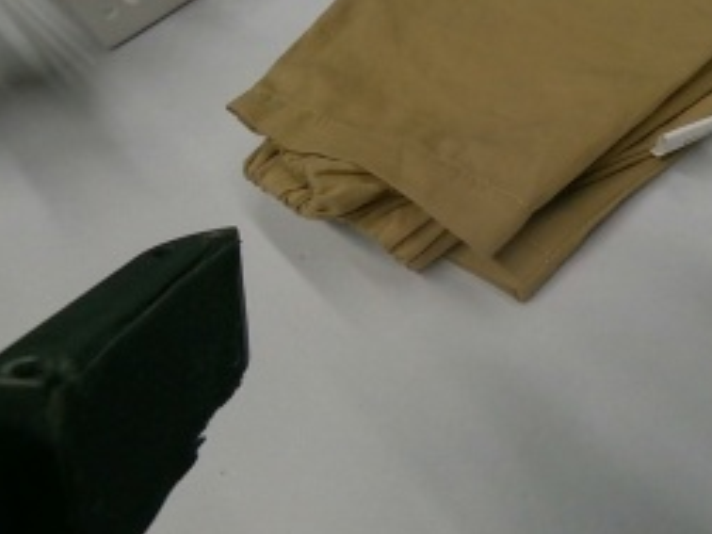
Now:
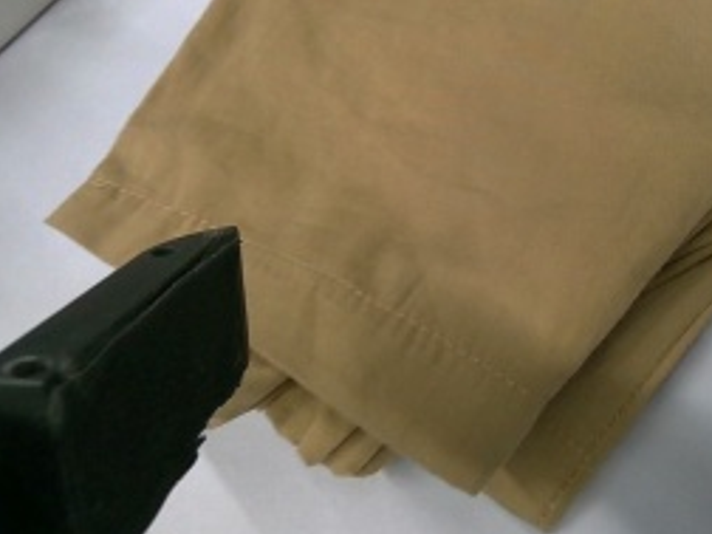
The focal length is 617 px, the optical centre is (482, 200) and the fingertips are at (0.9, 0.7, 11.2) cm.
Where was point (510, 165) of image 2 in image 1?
[519, 104]
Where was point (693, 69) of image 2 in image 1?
[630, 61]
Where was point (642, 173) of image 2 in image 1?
[596, 107]
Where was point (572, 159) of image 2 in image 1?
[556, 101]
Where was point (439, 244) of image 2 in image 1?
[475, 136]
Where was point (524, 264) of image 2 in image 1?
[524, 145]
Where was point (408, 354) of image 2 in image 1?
[456, 181]
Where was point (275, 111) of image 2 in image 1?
[372, 67]
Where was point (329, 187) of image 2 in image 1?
[405, 109]
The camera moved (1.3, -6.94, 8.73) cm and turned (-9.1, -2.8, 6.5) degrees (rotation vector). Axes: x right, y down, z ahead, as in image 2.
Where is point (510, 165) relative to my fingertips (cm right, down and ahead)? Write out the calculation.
In image 1: (519, 104)
Lens distortion: small
With the camera's turn undone = (519, 104) rotated by (9.1, 2.8, -6.5) degrees = (534, -6)
Shift in y = -6 - 165 = -171 px
Pixels from centre = -6 - 200 = -206 px
Depth = (focal length * move down - pixels from centre * move ahead) / shift = (617 * (-6.94) - (-206) * 8.73) / (-171) = (-4281.98 - (-1798.38)) / (-171) = -2483.6 / (-171) = 14.5 cm
Right of the camera = (x - centre x) * depth / focal length = (510 - 482) * 14.5 / 617 = 0.7 cm
Down from the camera = (y - centre y) * depth / focal length = (165 - 200) * 14.5 / 617 = -0.8 cm
Offset = (right, down, depth) - fingertips = (0.7, -0.8, 14.5) - (0.9, 0.7, 11.2) = (-0.2, -1.5, 3.3) cm
If I closed now, would that point be between the fingertips? no
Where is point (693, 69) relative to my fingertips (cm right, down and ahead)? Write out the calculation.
In image 1: (630, 61)
Lens distortion: small
With the camera's turn undone = (630, 61) rotated by (9.1, 2.8, -6.5) degrees = (647, -68)
Shift in y = -68 - 69 = -137 px
Pixels from centre = -68 - 200 = -268 px
Depth = (focal length * move down - pixels from centre * move ahead) / shift = (617 * (-6.94) - (-268) * 8.73) / (-137) = (-4281.98 - (-2339.64)) / (-137) = -1942.34 / (-137) = 14.2 cm
Right of the camera = (x - centre x) * depth / focal length = (693 - 482) * 14.2 / 617 = 4.9 cm
Down from the camera = (y - centre y) * depth / focal length = (69 - 200) * 14.2 / 617 = -3.0 cm
Offset = (right, down, depth) - fingertips = (4.9, -3.0, 14.2) - (0.9, 0.7, 11.2) = (4.0, -3.7, 3.0) cm
If I closed now, would that point be between the fingertips? no
